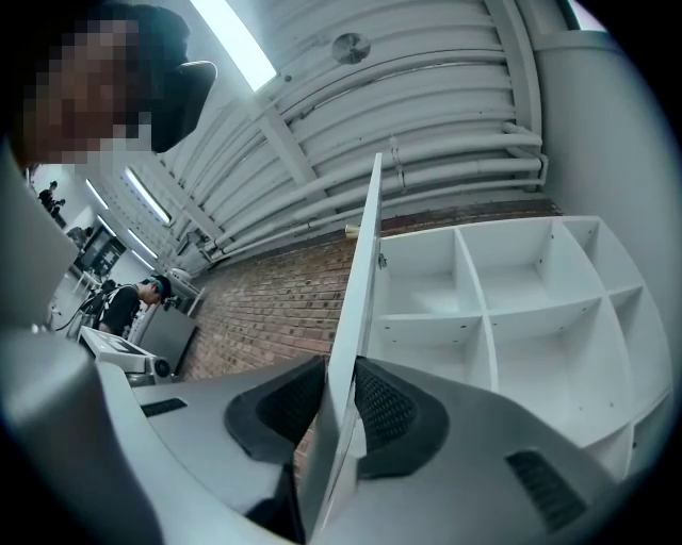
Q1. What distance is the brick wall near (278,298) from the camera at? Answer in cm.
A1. About 116.5 cm.

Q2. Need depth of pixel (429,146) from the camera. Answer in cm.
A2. 71.3 cm, roughly.

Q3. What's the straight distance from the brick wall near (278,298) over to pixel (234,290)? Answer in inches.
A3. It comes to 33.6 in.

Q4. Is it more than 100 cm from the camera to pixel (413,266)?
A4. no

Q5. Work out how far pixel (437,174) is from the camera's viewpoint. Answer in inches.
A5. It's about 32.3 in away.

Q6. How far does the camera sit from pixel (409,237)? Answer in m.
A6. Its depth is about 0.550 m.

